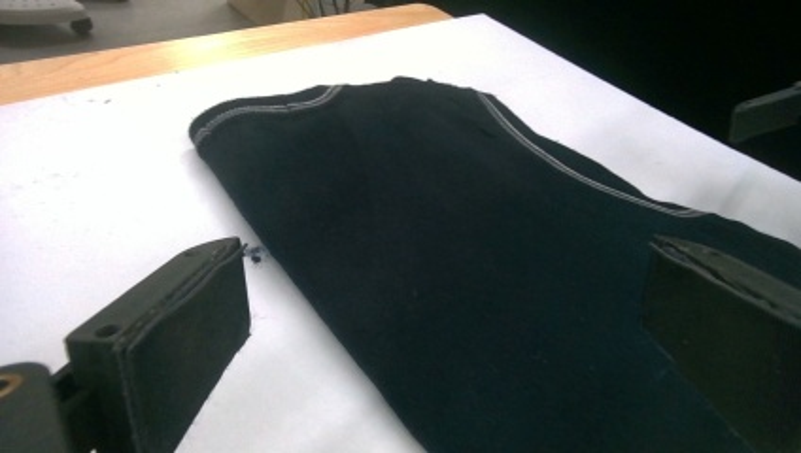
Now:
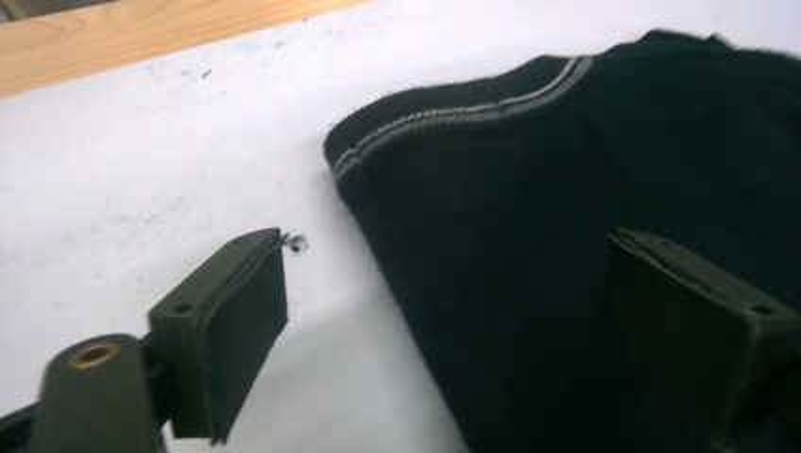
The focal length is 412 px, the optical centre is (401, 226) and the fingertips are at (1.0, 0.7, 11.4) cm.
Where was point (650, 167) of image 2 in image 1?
[369, 133]
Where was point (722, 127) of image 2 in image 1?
[410, 116]
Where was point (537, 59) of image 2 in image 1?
[315, 86]
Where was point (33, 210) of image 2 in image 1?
out of view
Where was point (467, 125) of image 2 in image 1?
[268, 114]
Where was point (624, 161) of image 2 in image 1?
[356, 131]
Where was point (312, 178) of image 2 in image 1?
[183, 152]
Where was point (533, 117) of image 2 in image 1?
[308, 112]
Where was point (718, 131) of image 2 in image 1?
[408, 117]
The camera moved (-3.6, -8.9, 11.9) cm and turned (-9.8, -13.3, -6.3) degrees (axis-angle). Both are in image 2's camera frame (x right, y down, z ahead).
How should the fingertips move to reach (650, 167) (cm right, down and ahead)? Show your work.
Match in image 1: (369, 133)
Lens distortion: small
Corrected for the turn = (369, 133) rotated by (9.8, 13.3, 6.3) degrees = (481, 56)
Shift in x = 481 - 650 = -169 px
Pixels from centre = 481 - 401 = 80 px
Depth = (focal length * move right - pixels from centre * move ahead) / shift = (412 * (-3.6) - 80 * 11.9) / (-169) = (-1483.2 - 952) / (-169) = -2435.2 / (-169) = 14.4 cm
Right of the camera = (x - centre x) * depth / focal length = (650 - 401) * 14.4 / 412 = 8.7 cm
Down from the camera = (y - centre y) * depth / focal length = (167 - 226) * 14.4 / 412 = -2.1 cm
From the fingertips = (right, down, depth) - fingertips = (8.7, -2.1, 14.4) - (1.0, 0.7, 11.4) = (7.7, -2.8, 3.0) cm
Between the fingers? no
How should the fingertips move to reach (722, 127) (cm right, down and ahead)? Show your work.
Match in image 1: (410, 116)
Lens distortion: small
Corrected for the turn = (410, 116) rotated by (9.8, 13.3, 6.3) degrees = (530, 37)
Shift in x = 530 - 722 = -192 px
Pixels from centre = 530 - 401 = 129 px
Depth = (focal length * move right - pixels from centre * move ahead) / shift = (412 * (-3.6) - 129 * 11.9) / (-192) = (-1483.2 - 1535.1) / (-192) = -3018.3 / (-192) = 15.7 cm
Right of the camera: about 12.4 cm
Down from the camera: about -3.8 cm
From the fingertips = (right, down, depth) - fingertips = (12.4, -3.8, 15.7) - (1.0, 0.7, 11.4) = (11.4, -4.5, 4.3) cm
Between the fingers? no
